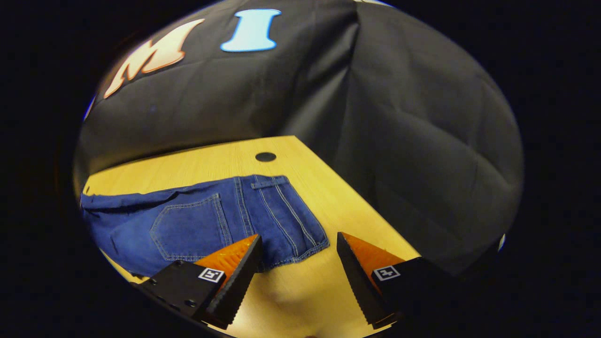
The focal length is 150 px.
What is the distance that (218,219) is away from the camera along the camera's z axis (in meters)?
0.176

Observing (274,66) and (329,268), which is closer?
(329,268)

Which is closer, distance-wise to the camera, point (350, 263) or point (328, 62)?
point (350, 263)

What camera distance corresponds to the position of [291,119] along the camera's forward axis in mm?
530

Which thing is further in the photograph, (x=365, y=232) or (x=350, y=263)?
(x=365, y=232)

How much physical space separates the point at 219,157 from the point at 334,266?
344 millimetres

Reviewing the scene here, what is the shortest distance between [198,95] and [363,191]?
76.7 centimetres

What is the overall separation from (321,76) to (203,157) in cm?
51.6

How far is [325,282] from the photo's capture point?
0.127m

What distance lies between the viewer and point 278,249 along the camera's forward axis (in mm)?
154

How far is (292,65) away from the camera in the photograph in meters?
0.370

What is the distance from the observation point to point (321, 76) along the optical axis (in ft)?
1.506

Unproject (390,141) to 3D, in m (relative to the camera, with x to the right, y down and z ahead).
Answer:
(0.348, -0.138, 0.494)

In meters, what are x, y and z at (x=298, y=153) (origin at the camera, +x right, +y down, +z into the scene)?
(-0.008, -0.059, 0.390)

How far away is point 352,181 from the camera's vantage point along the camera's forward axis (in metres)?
0.698

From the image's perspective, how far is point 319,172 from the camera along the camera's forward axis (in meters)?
0.328

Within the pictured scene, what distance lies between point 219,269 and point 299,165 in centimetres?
28.8
